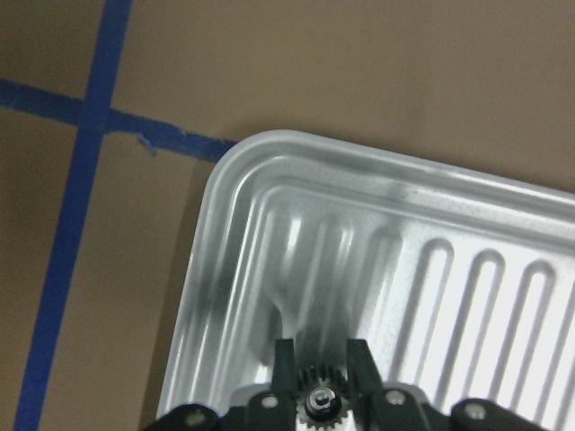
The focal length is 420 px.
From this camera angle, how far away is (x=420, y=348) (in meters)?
0.161

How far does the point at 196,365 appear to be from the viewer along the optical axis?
6.31 inches

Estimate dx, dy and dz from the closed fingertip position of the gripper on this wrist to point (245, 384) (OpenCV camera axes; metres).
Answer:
(-0.029, 0.008, 0.001)

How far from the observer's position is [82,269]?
0.161 meters

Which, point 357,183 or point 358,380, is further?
point 357,183

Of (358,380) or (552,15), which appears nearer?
(358,380)

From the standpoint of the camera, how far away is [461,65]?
0.156 m

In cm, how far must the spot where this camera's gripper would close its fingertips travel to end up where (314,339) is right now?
1.0

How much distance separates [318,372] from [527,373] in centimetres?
8.3

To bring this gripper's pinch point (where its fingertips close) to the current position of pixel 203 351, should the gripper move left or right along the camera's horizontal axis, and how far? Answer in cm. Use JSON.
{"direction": "left", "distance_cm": 4.5}

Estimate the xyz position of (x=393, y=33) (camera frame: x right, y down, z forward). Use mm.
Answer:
(39, -68, 155)

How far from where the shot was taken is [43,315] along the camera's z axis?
0.162m

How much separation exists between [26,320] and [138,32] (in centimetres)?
11.9

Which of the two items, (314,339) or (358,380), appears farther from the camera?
(314,339)

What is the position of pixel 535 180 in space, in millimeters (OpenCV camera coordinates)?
(94, -13, 159)

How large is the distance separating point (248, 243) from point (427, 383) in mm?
88

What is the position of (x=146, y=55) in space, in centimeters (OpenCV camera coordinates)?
(-5.3, -6.0, 15.6)

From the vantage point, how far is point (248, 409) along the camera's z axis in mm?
111

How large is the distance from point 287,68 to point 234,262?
0.247 feet

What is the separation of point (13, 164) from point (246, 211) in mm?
91

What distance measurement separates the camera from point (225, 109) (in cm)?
15.7

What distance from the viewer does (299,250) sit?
158 mm

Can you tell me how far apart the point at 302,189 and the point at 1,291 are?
0.123m

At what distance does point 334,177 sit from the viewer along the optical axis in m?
0.156

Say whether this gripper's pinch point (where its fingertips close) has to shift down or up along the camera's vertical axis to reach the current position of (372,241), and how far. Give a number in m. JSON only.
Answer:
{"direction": "up", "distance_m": 0.048}
